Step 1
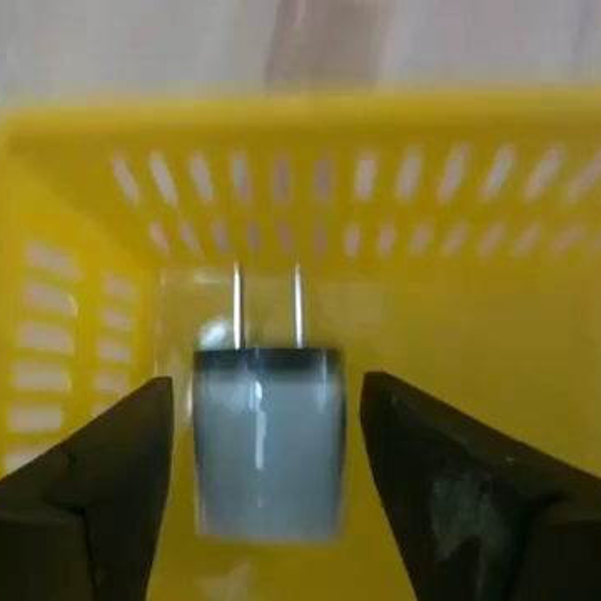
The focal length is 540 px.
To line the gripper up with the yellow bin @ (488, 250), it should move 46 millimetres right and 27 millimetres up.
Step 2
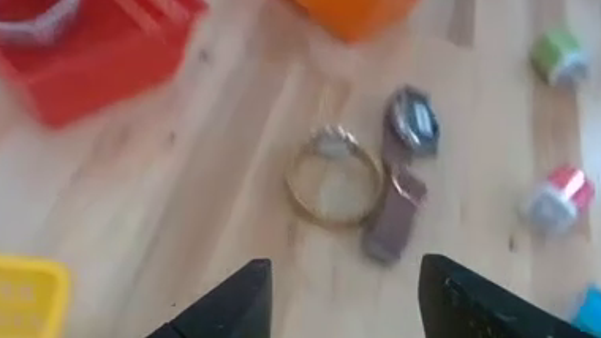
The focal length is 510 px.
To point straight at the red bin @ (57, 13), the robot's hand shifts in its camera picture up.
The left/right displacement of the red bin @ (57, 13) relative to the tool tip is 163 millimetres left.
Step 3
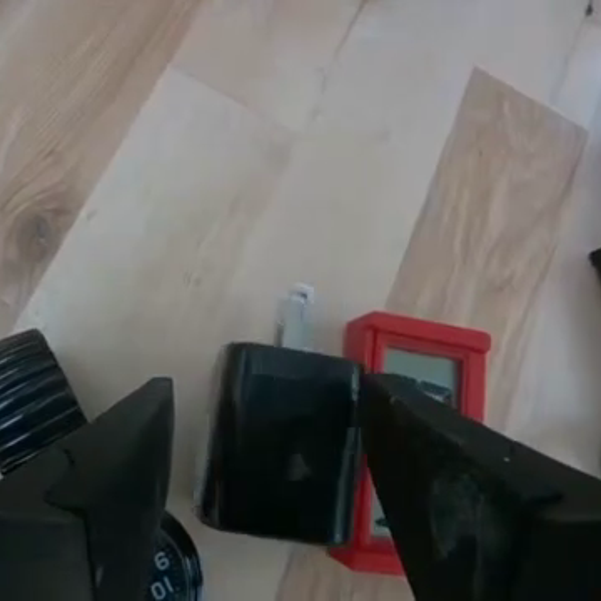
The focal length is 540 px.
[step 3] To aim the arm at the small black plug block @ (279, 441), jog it 1 millimetre right and 9 millimetres down.
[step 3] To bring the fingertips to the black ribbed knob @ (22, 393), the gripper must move 50 millimetres left, 3 millimetres up and 3 millimetres back.
